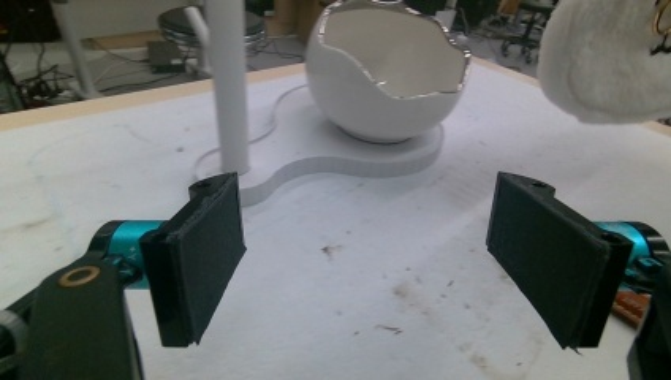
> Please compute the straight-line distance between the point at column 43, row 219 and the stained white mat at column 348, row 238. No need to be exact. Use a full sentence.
The segment joining the point at column 43, row 219 and the stained white mat at column 348, row 238 has a length of 0.19 meters.
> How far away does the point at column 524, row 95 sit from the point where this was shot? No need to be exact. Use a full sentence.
The distance from the camera to the point at column 524, row 95 comes out to 0.49 meters.
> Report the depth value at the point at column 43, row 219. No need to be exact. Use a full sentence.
In this image, the depth of the point at column 43, row 219 is roughly 0.21 meters.
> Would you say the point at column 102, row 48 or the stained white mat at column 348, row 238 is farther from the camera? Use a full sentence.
Ranking the point at column 102, row 48 and the stained white mat at column 348, row 238 by depth, the farther comes out as the point at column 102, row 48.
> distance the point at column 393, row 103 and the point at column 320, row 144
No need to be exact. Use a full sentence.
The segment joining the point at column 393, row 103 and the point at column 320, row 144 has a length of 0.07 meters.
